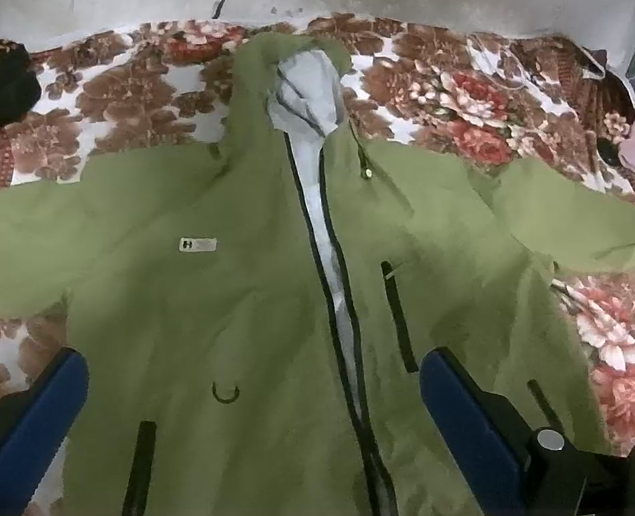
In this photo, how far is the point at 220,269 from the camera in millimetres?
501

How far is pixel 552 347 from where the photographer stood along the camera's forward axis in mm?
483

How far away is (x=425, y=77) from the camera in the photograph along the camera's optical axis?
2.822 feet

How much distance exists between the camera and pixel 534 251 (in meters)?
0.579

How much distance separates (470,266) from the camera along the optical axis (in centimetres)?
56.2

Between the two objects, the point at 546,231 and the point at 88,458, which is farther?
the point at 546,231

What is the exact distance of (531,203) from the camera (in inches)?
25.47

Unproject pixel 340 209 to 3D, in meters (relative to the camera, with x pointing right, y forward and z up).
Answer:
(0.034, 0.595, 0.070)

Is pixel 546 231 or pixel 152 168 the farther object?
pixel 546 231

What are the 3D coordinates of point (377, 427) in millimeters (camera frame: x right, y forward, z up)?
(69, 409, -180)

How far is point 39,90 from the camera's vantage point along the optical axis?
0.678 meters

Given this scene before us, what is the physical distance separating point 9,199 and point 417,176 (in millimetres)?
641

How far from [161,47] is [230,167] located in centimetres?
44.2

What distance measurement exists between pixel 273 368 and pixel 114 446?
0.192m

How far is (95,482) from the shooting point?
0.318 meters

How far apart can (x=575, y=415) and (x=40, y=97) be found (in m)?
1.109

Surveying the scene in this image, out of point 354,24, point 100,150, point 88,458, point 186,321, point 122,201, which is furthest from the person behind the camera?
point 354,24

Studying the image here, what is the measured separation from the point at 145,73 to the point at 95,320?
1.908ft

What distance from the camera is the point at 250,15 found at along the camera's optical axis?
2.832 ft

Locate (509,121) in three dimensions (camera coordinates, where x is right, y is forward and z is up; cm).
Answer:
(45.9, 84.7, 30.7)

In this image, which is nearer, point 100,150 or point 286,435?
point 286,435

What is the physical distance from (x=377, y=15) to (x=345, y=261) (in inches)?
28.46

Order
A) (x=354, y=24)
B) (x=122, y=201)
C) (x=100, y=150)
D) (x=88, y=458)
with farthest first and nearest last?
(x=354, y=24), (x=100, y=150), (x=122, y=201), (x=88, y=458)
